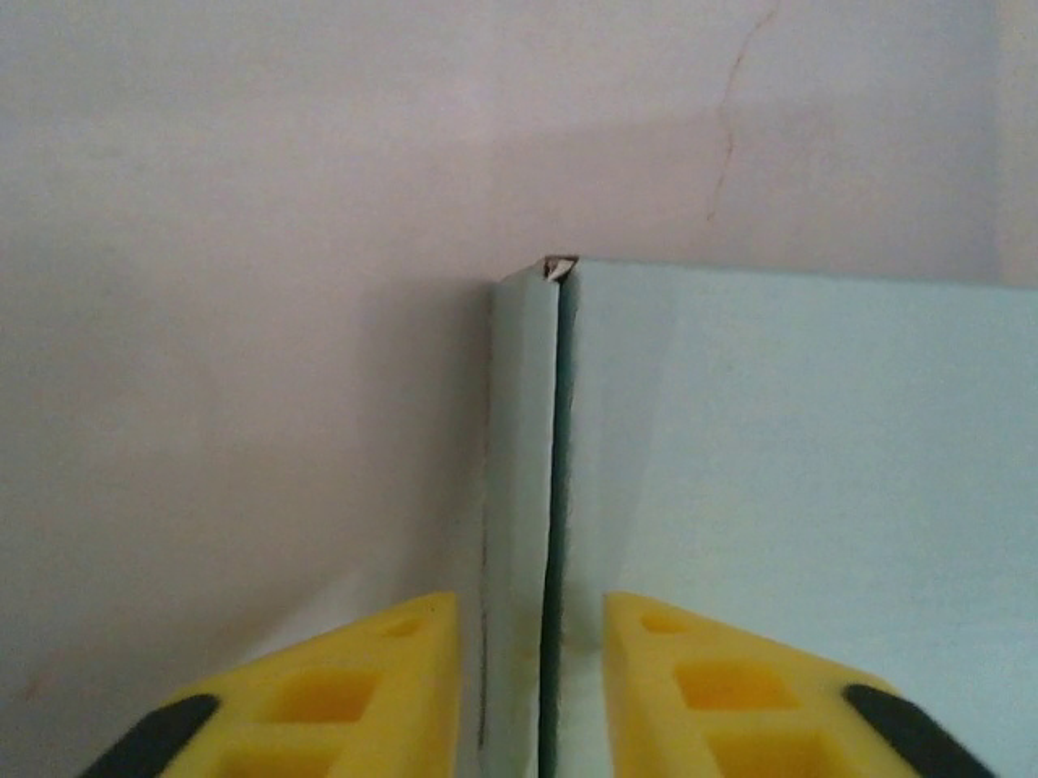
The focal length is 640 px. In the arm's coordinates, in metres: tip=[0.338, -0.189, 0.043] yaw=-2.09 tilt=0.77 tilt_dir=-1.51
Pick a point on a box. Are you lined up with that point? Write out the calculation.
Box: pixel (790, 457)
Where the gripper would land if it went straight down: (496, 607)
Offset right in the image ≈ 0.055 m
Offset up in the image ≈ 0.020 m
Image right, in the arm's axes = (cos(yaw), sin(yaw)) = (cos(-2.09), sin(-2.09)) = (-0.496, -0.868)
Image up, in the arm's axes = (-sin(yaw), cos(yaw)) = (0.868, -0.496)
Move = offset right · image right + offset up · image up = 0.055 · (-0.496, -0.868) + 0.020 · (0.868, -0.496) = (-0.010, -0.058) m
Target = tip + move = (0.338, -0.189) + (-0.010, -0.058) = (0.328, -0.247) m
Length of the move = √((-0.010)² + (-0.058)²) = 0.059 m
Lined up (within 0.02 m)? 0.059 ≥ 0.02, so no
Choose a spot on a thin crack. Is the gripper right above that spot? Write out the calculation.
Thin crack: pixel (725, 120)
Where the gripper would land if it went straight down: (496, 607)
Offset right in the image ≈ 0.081 m
Offset up in the image ≈ 0.096 m
Image right, in the arm's axes = (cos(yaw), sin(yaw)) = (cos(-2.09), sin(-2.09)) = (-0.496, -0.868)
Image up, in the arm's axes = (-sin(yaw), cos(yaw)) = (0.868, -0.496)
Move = offset right · image right + offset up · image up = 0.081 · (-0.496, -0.868) + 0.096 · (0.868, -0.496) = (0.043, -0.118) m
Target = tip + move = (0.338, -0.189) + (0.043, -0.118) = (0.381, -0.307) m
Length of the move = √(0.043² + (-0.118)²) = 0.126 m
Lined up (within 0.02 m)? 0.126 ≥ 0.02, so no
